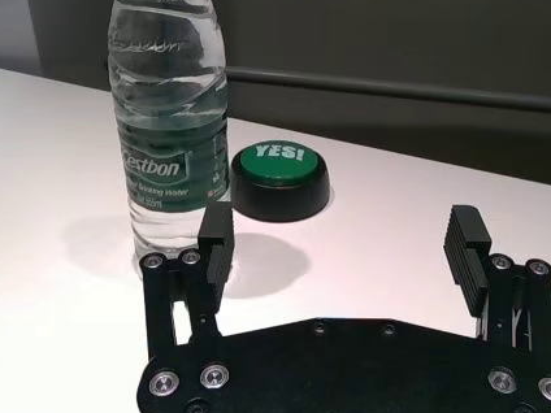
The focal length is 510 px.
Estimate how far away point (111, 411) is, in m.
0.26
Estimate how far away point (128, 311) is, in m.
0.32
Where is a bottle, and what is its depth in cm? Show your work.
Position in the image: (164, 86)
Endpoints: (109, 80), (225, 70)
Span in the image = sqrt((225 - 109)^2 + (80 - 70)^2) = 116 px
Actual span: about 6.2 cm
Distance from the camera = focal length * actual span / span in the image = 510 * 6.2 / 116 = 27.3 cm
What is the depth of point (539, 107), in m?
0.76
